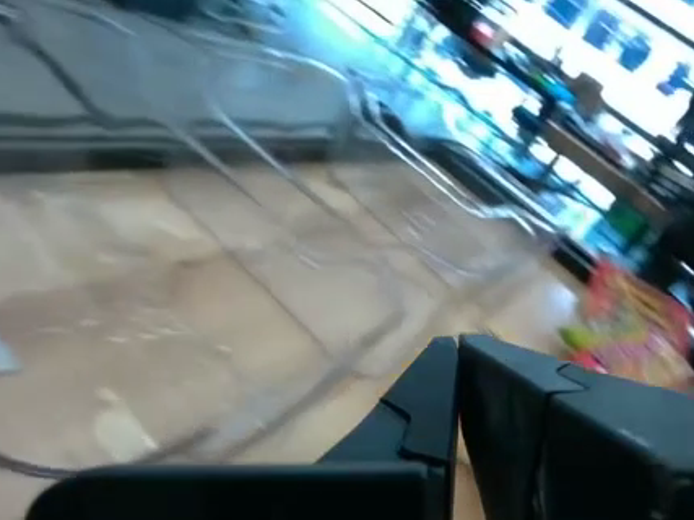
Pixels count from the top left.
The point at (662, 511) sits 3.4 cm from the camera.
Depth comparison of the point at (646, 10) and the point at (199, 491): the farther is the point at (646, 10).
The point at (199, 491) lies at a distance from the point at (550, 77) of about 252.1 cm.
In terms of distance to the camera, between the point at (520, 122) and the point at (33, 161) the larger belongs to the point at (520, 122).
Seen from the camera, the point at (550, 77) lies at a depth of 224.0 cm.
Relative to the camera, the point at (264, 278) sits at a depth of 37.1 cm.
